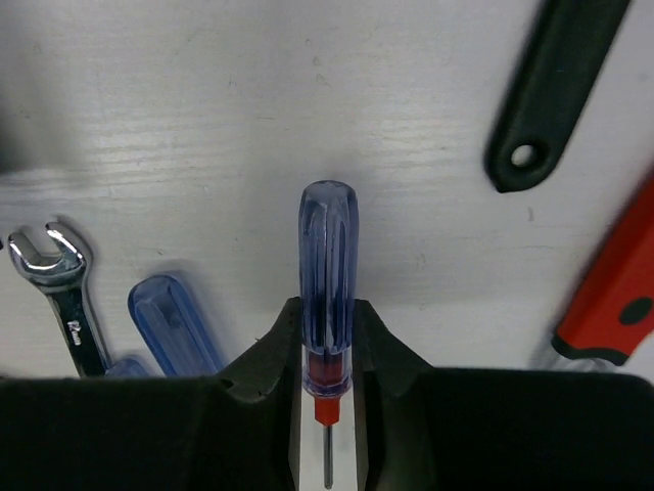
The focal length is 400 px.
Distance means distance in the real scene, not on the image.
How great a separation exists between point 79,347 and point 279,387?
0.12 meters

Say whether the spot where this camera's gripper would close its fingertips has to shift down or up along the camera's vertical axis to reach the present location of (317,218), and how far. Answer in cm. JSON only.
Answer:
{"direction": "up", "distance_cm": 3.3}

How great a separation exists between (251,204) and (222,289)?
3.8 cm

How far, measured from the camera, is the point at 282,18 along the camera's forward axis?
11.0 centimetres

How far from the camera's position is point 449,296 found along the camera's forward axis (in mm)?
160

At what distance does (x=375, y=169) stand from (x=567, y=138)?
0.198 feet

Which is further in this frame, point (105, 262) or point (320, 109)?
point (105, 262)

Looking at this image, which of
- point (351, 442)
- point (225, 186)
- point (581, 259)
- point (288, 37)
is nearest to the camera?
point (288, 37)

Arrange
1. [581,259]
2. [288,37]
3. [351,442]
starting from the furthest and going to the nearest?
[351,442] > [581,259] > [288,37]

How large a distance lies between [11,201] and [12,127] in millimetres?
26

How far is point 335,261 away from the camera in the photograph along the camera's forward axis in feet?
0.44

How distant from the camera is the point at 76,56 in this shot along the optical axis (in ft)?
0.37

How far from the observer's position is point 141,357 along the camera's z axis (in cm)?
16.8

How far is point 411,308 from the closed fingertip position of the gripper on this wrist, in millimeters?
37

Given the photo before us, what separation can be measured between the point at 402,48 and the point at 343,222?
2.15 inches

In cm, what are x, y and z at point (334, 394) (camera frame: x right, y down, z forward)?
(0.1, 5.6, 15.4)

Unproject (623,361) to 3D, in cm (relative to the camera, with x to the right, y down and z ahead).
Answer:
(12.1, 4.7, 16.4)

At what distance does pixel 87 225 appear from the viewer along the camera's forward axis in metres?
0.14

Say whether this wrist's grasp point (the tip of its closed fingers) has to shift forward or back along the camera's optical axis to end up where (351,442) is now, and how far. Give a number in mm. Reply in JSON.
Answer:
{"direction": "forward", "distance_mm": 55}

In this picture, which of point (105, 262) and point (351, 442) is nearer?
point (105, 262)

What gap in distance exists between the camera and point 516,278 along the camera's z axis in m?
0.16

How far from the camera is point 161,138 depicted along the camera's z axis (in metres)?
0.12

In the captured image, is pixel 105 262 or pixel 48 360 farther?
pixel 48 360

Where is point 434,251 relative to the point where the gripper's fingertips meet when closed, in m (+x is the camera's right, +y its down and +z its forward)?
(0.040, -0.022, 0.001)

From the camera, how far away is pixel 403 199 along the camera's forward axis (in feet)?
0.46

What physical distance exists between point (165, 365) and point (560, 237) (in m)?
0.16

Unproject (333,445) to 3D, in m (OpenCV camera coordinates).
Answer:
(0.001, 0.099, 0.201)
